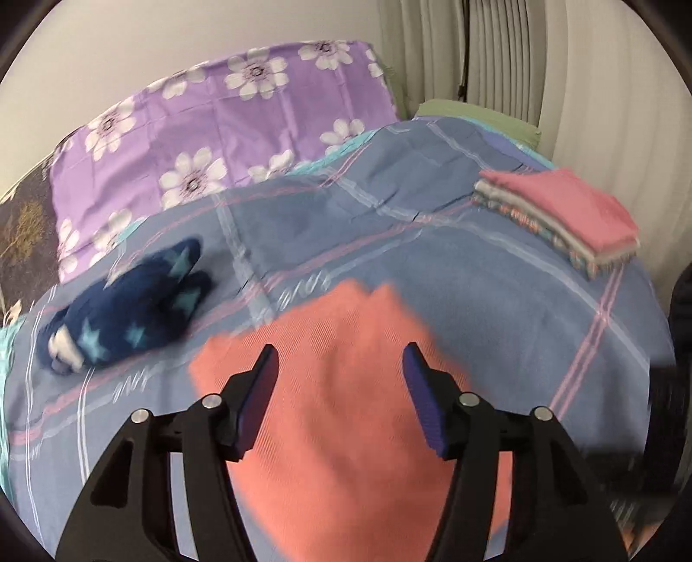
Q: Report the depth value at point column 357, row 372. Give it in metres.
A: 0.222 m or so.
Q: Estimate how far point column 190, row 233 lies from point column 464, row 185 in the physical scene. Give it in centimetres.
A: That's roughly 60.2 cm.
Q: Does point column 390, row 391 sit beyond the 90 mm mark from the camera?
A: Yes.
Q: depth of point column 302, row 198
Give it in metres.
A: 0.613 m.
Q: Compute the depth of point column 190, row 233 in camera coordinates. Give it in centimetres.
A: Point column 190, row 233 sits about 48.0 cm away.
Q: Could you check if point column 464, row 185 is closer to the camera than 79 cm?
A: Yes.
